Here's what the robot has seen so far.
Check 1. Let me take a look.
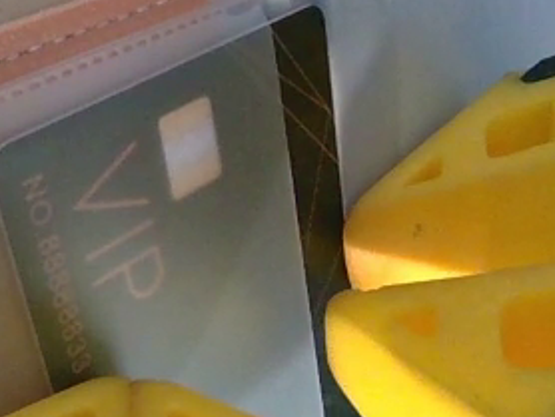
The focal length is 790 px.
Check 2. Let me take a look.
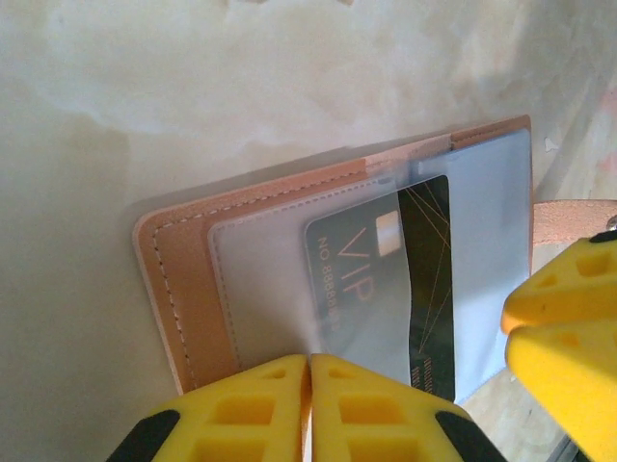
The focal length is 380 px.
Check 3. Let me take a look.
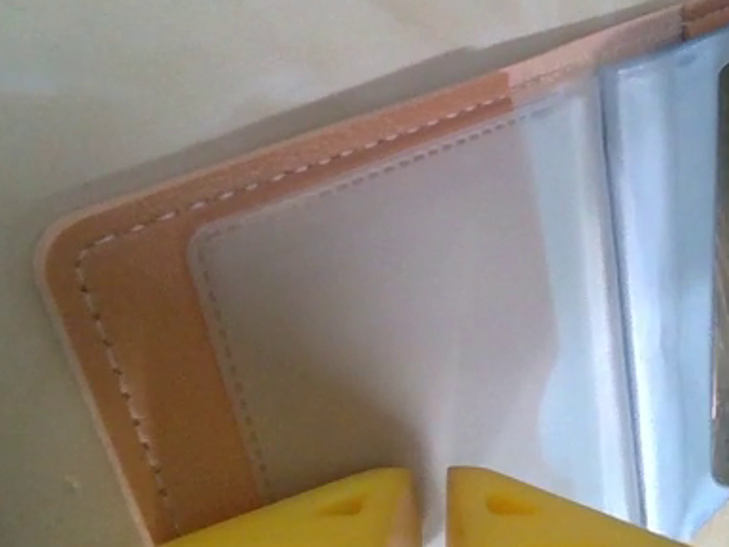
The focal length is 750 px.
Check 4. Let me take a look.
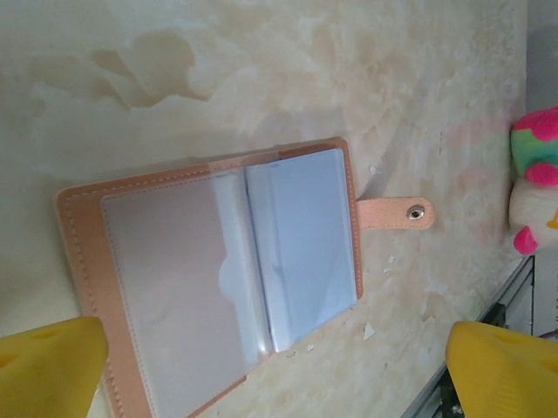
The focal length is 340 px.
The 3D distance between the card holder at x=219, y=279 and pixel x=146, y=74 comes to 8.6 cm.
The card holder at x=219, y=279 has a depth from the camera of 14.5 cm.
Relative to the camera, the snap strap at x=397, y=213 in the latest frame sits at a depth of 22.4 cm.
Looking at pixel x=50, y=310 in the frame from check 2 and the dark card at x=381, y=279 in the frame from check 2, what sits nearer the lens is pixel x=50, y=310 in the frame from check 2.
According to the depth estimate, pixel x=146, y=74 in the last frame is 12.8 cm from the camera.
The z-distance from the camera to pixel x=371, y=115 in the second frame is 10.3 cm.
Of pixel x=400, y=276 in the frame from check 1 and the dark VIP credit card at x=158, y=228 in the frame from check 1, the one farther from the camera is pixel x=400, y=276 in the frame from check 1.
